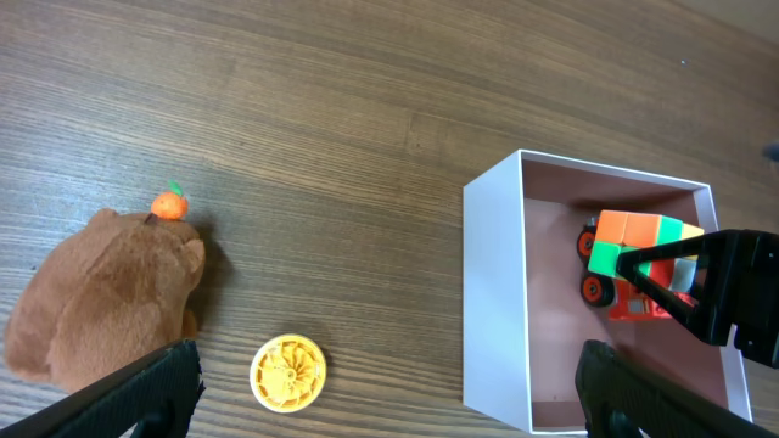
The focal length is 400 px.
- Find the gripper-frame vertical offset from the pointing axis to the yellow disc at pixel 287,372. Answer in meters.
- Down: 0.141 m.
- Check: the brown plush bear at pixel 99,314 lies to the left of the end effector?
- Yes.
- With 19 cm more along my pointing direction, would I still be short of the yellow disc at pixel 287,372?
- No.
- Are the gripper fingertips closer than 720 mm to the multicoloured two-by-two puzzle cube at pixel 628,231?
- Yes.
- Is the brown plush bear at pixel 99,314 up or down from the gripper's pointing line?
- Down.
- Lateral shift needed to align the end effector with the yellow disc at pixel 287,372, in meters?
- Left: 0.070 m.
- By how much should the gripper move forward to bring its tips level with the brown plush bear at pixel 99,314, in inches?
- Approx. 3.4 in.
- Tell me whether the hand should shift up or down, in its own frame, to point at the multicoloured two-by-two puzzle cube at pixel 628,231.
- Down.
